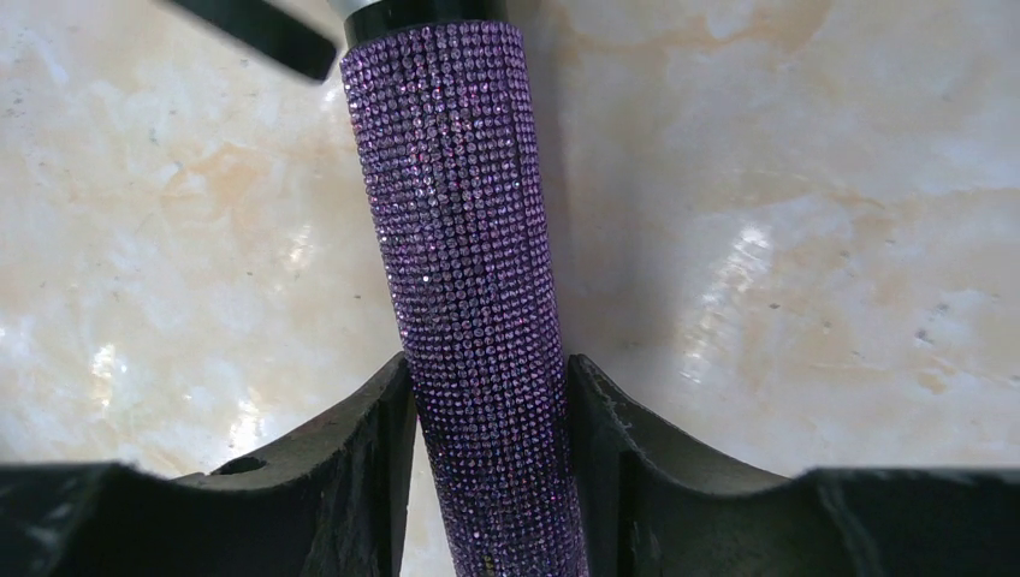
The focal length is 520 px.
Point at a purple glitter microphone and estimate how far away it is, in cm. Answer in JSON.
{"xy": [433, 69], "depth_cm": 10.7}
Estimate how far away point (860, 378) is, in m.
0.138
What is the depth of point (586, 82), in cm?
13.4
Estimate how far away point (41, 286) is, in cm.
18.4
